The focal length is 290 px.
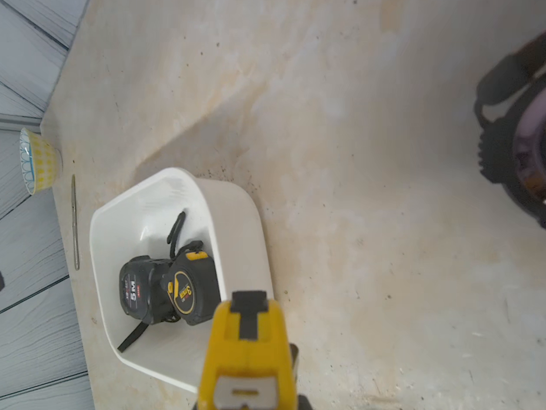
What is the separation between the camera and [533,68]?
0.391 feet

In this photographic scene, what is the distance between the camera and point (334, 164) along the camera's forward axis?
20.3 centimetres

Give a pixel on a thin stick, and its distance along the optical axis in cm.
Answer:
(75, 223), 56.5 cm

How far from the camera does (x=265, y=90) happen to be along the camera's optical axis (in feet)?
0.774

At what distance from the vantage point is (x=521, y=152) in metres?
0.119

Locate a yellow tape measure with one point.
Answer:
[248,356]

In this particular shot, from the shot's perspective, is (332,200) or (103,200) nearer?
(332,200)

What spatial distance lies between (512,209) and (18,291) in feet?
2.683

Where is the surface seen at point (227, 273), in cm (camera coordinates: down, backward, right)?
(4.2, -18.7, -3.0)

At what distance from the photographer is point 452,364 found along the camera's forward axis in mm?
164

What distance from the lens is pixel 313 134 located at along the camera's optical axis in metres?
0.211

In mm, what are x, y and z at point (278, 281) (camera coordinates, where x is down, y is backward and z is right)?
(60, -240, 4)

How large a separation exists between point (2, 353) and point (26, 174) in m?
0.350

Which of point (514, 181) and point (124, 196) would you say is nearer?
point (514, 181)

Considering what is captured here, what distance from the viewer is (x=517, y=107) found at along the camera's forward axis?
0.399ft

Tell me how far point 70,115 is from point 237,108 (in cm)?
44.4

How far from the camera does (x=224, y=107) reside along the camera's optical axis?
0.266m

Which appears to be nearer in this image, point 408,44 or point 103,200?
point 408,44
